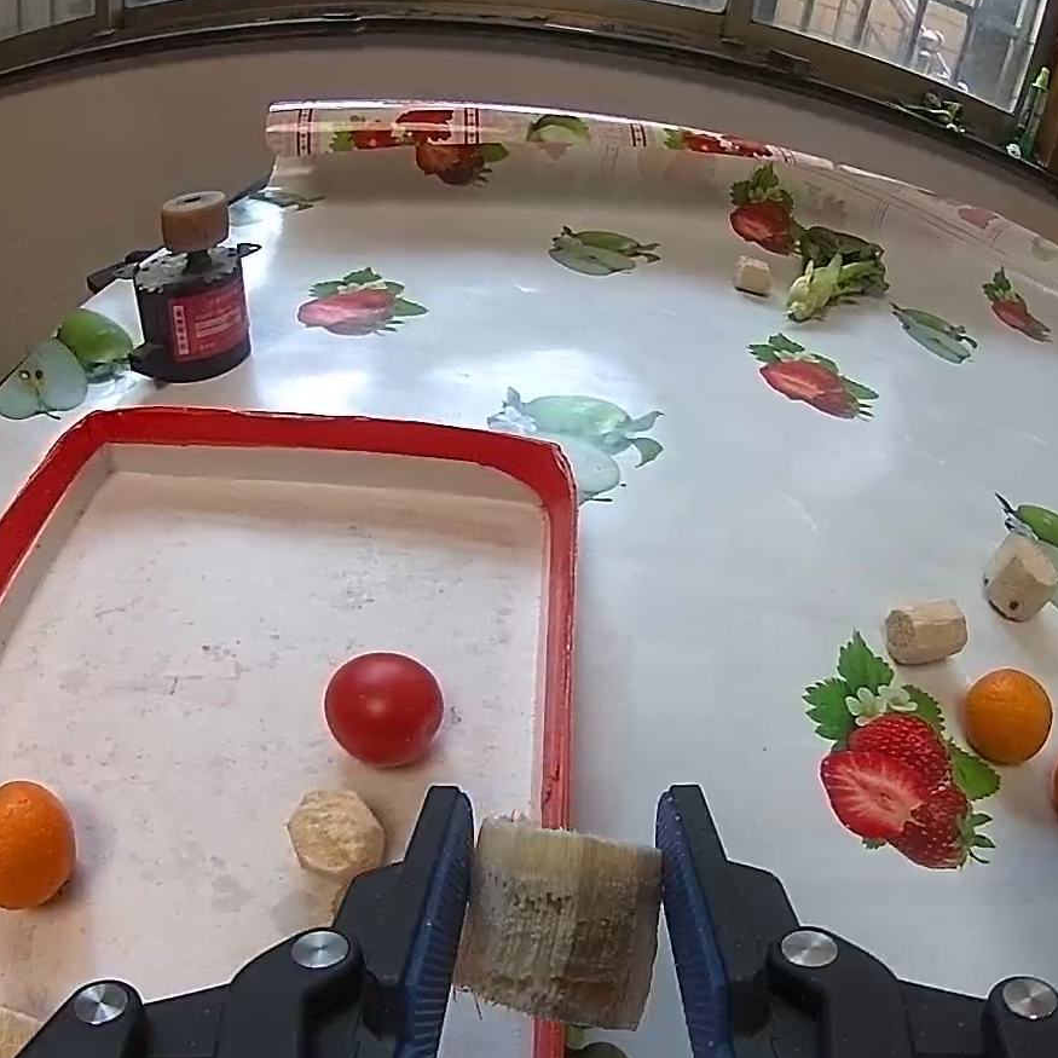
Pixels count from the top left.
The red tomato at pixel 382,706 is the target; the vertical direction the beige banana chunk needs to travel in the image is up.
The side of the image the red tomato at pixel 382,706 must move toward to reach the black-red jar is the left.
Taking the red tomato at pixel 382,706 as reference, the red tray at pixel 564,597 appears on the right side in the photo.
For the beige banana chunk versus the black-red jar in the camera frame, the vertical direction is down.
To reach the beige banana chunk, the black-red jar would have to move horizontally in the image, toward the right.
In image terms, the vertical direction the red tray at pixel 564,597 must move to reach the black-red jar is up.
